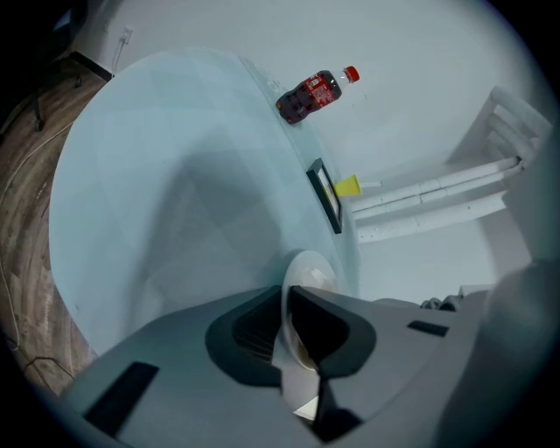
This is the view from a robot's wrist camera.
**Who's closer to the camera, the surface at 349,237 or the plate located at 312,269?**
The plate located at 312,269, I think.

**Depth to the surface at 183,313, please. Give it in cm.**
About 5.5cm.

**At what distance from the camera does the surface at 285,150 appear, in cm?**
About 18.6cm from the camera.

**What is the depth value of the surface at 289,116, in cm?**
Around 21.3cm.

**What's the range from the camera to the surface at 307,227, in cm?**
Depth: 18.1cm.

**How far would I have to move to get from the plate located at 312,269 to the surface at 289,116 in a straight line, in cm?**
Around 26.9cm.

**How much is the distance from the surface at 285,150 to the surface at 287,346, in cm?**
Looks like 24.9cm.

